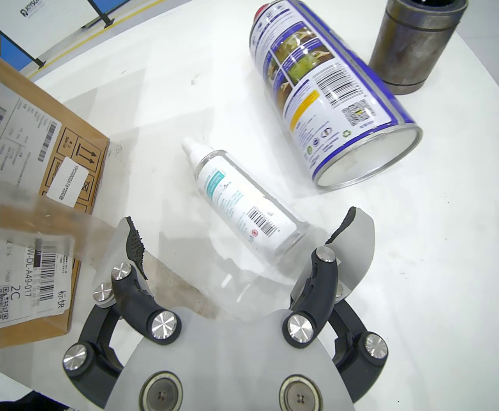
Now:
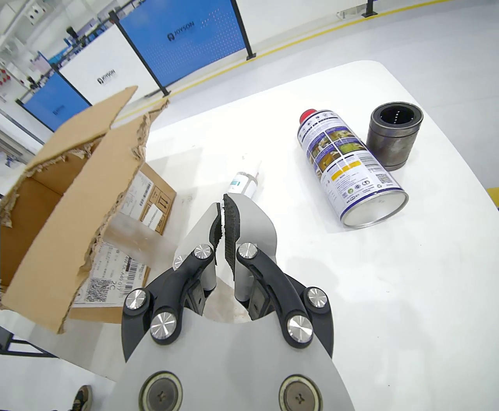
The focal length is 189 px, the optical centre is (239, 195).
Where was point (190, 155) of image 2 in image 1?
[126, 84]
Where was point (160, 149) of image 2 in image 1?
[89, 79]
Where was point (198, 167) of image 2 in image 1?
[137, 100]
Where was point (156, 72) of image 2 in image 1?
out of view
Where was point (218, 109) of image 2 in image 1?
[163, 17]
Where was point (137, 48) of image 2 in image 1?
out of view
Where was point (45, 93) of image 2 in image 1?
out of view
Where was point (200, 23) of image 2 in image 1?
out of view
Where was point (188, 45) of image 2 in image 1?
out of view
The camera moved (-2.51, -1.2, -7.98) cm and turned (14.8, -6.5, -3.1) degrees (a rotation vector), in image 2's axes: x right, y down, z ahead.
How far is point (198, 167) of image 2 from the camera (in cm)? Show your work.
Match in image 1: (137, 100)
Lens distortion: small
Corrected for the turn = (137, 100) rotated by (-14.8, 6.5, 3.1) degrees = (174, 154)
Shift in x = 174 - 198 = -24 px
Pixels from centre = 174 - 239 = -65 px
Depth = (focal length * move right - pixels from centre * move ahead) / shift = (189 * (-2.51) - (-65) * (-7.98)) / (-24) = (-474.39 - 518.7) / (-24) = -993.09 / (-24) = 41.4 cm
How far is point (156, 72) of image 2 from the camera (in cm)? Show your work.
Match in image 1: out of view, so can't triangulate
Estimated depth: about 271.3 cm
